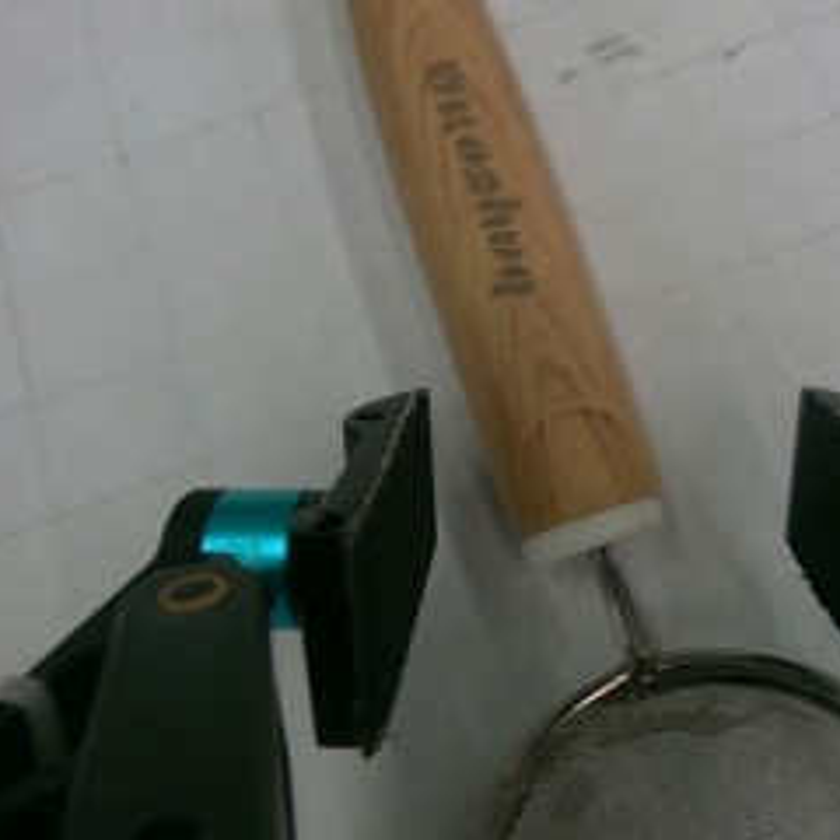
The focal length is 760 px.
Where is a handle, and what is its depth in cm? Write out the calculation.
Position in the image: (565, 435)
Endpoints: (433, 288), (576, 239)
Size in the image = √((576 − 433)² + (288 − 239)²) = 151 px
Real size ≈ 2.1 cm
Distance from the camera = focal length × real size / size in the image = 760 × 2.1 / 151 = 10.6 cm
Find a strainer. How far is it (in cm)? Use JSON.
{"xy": [712, 743], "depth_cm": 10.5}
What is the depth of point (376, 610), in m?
0.07
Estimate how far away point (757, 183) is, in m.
0.13
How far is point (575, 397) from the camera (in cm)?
10.1
